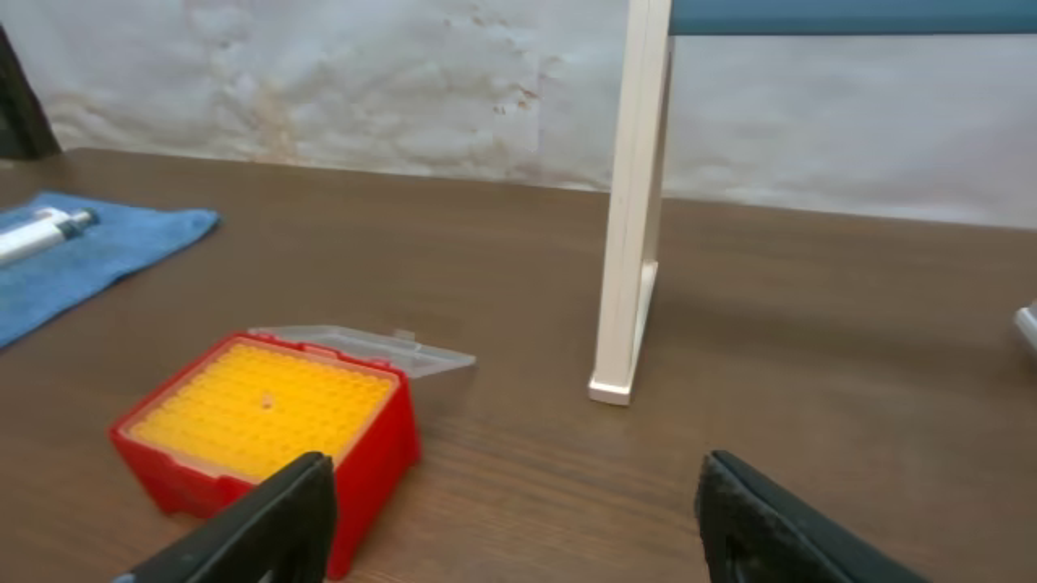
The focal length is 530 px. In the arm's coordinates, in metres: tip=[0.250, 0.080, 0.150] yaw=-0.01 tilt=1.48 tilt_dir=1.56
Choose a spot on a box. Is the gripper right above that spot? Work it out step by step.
Box: pixel (266, 429)
Where the gripper would land: below the picture
Offset right in the picture ≈ -0.126 m
Offset up in the picture ≈ 0.109 m
Picture right, in the arm's axes = (cos(yaw), sin(yaw)) = (cos(-0.01), sin(-0.01)) = (1.000, -0.010)
Picture up, in the arm's axes = (-sin(yaw), cos(yaw)) = (0.010, 1.000)
Move = offset right · picture right + offset up · picture up = -0.126 · (1.000, -0.010) + 0.109 · (0.010, 1.000) = (-0.125, 0.110) m
Target = tip + move = (0.250, 0.080) + (-0.125, 0.110) = (0.125, 0.190) m
Distance to move = √((-0.125)² + 0.110²) = 0.167 m
Lined up (within 0.02 m)? 0.167 ≥ 0.02, so no
